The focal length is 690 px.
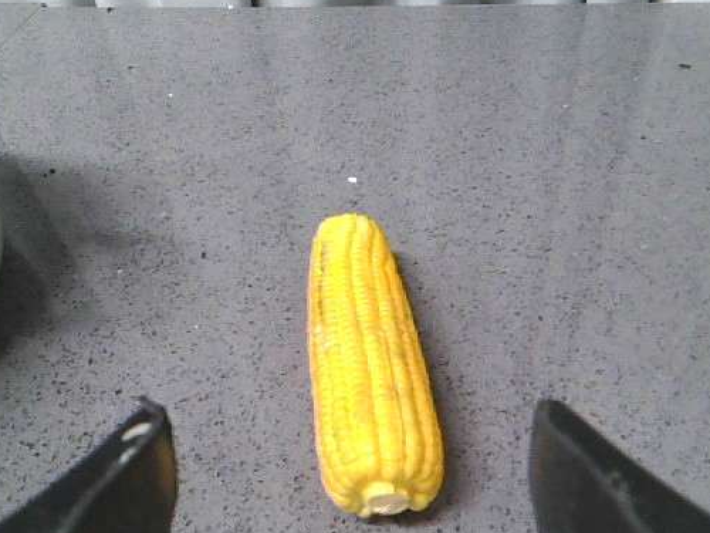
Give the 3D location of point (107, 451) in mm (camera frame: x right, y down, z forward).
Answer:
(-34, 26, 97)

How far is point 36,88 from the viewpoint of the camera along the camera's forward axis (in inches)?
21.89

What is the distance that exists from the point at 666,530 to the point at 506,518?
8.74 inches

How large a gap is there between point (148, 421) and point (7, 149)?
458 mm

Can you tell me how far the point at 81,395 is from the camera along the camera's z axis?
13.39 inches

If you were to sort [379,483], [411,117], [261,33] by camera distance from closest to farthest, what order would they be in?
[379,483]
[411,117]
[261,33]

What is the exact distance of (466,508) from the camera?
288 mm

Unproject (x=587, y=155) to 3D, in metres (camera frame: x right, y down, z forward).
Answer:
(0.150, -0.072, 0.453)

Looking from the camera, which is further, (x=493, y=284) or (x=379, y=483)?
(x=493, y=284)

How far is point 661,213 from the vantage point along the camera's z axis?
1.339 ft

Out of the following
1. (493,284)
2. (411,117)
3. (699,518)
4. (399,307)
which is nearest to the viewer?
(699,518)

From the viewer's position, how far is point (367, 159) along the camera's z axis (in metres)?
0.464

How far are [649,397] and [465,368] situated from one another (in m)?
0.083

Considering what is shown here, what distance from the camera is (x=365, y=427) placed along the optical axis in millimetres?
262

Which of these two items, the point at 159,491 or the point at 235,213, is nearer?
the point at 159,491

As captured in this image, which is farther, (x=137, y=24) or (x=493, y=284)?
(x=137, y=24)

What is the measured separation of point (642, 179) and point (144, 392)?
0.316 metres

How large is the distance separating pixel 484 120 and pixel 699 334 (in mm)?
213

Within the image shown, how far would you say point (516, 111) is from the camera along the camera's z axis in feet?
1.621

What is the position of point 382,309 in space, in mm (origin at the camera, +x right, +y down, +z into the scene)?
(12, 19, 308)

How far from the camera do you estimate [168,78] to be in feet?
1.826

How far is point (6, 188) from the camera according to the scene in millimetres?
465

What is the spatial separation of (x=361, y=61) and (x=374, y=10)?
9.2cm
